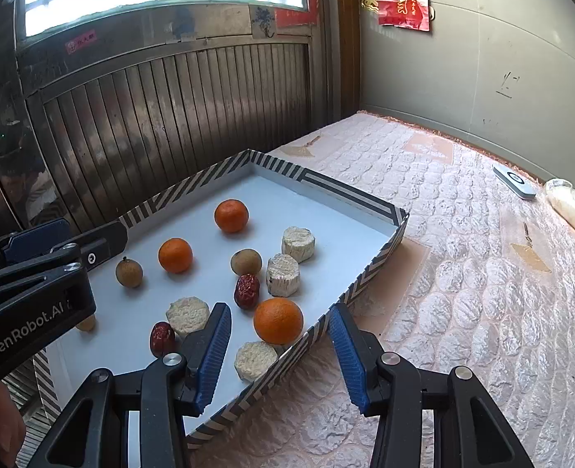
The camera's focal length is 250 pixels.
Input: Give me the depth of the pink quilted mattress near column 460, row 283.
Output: 19.4 cm.
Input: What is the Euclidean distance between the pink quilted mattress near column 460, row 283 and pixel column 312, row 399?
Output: 16.8 cm.
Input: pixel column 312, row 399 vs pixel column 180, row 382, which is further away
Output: Pixel column 312, row 399.
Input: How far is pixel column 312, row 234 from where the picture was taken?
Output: 22.4 cm.
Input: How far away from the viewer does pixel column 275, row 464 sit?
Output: 10.3 cm.
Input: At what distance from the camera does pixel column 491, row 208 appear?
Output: 28.1 cm.
